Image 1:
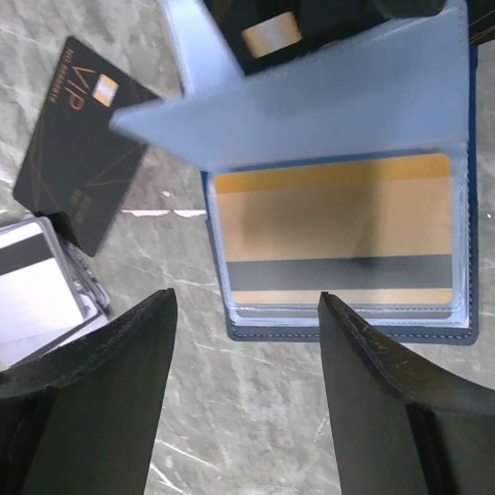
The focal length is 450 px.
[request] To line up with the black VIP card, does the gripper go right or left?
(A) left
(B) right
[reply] (A)
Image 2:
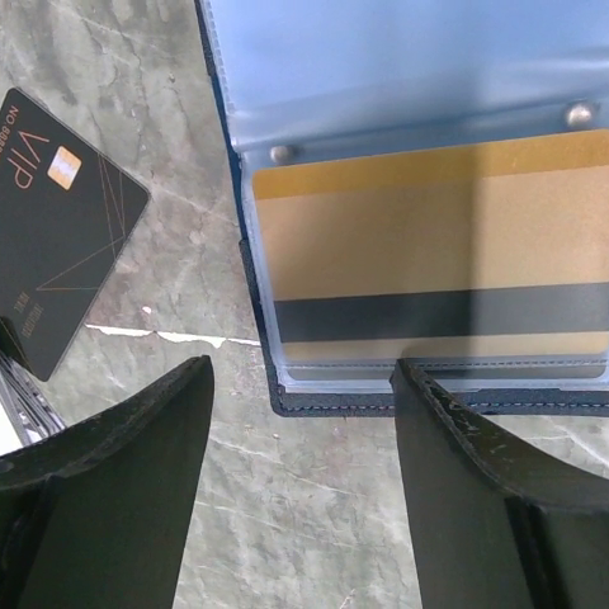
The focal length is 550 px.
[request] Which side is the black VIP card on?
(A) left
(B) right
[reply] (A)
